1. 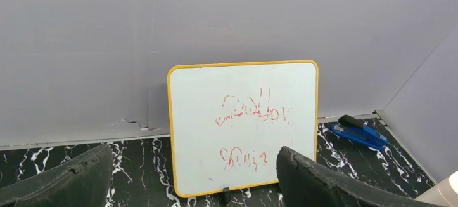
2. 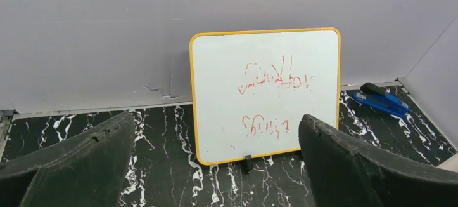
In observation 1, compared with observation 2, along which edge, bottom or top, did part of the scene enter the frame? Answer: top
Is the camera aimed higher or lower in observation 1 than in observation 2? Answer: higher
